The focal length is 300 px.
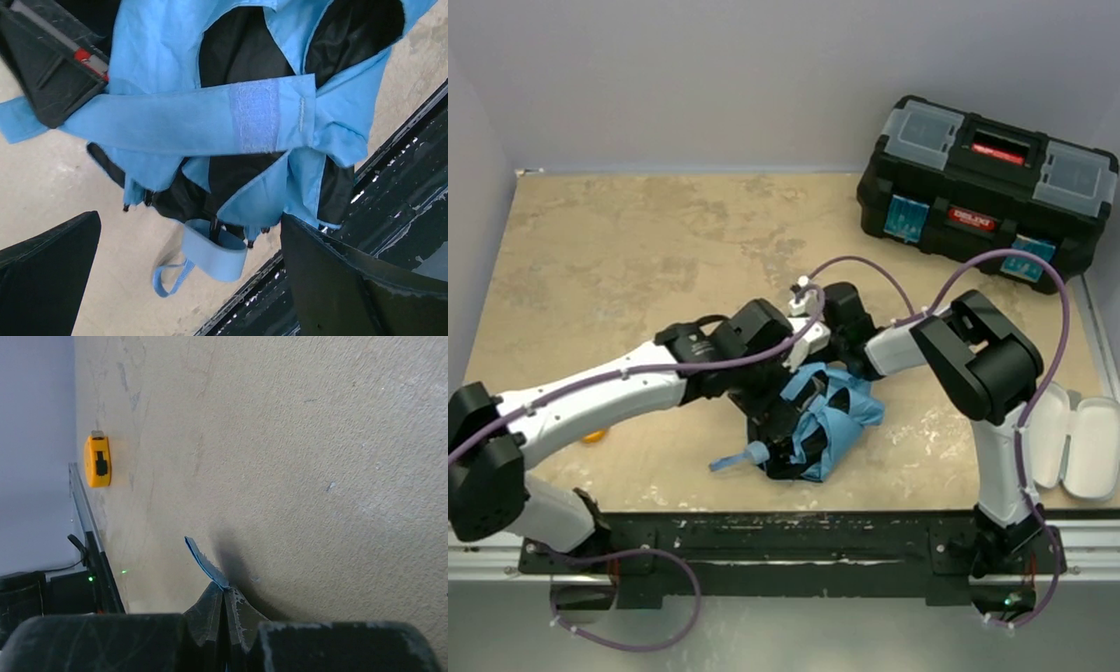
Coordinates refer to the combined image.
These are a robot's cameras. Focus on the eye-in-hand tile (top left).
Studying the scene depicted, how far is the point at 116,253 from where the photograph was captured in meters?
0.254

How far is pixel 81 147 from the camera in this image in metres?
0.221

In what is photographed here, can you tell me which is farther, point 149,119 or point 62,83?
point 62,83

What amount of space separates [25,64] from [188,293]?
228mm

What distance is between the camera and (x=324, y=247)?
0.324ft

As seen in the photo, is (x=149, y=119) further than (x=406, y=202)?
No

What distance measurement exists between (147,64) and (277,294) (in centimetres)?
25.5

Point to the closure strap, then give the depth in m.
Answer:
(183, 121), 0.131 m

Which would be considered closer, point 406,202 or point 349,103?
point 349,103

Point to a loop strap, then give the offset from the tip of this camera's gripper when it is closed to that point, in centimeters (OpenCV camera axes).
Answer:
(171, 278), offset (-3.2, 7.7, 12.6)

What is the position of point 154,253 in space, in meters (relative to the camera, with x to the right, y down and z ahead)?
(-0.061, 0.075, 0.262)

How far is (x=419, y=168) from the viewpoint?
283mm

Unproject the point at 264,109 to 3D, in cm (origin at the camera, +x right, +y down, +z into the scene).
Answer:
(1.6, -2.4, 12.2)

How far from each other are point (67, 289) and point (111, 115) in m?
0.082

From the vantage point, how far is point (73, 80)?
15.5 cm

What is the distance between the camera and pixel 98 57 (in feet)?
0.437

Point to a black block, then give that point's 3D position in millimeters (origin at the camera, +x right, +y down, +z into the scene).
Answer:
(54,66), at (-89, -53, 151)

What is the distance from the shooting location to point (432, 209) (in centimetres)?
29.7

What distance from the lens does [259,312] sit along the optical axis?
0.302 metres

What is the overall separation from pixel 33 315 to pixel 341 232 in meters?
0.264
